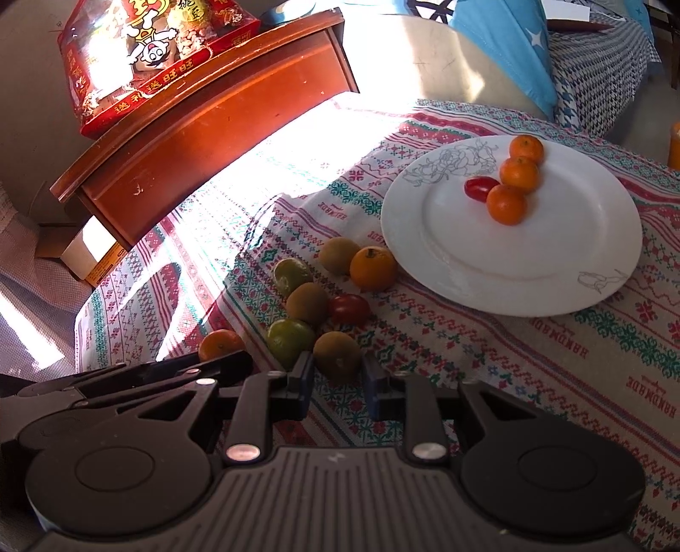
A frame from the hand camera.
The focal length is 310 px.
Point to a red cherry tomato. (x=480, y=188)
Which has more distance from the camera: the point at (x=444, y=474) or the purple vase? Not found
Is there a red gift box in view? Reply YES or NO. YES
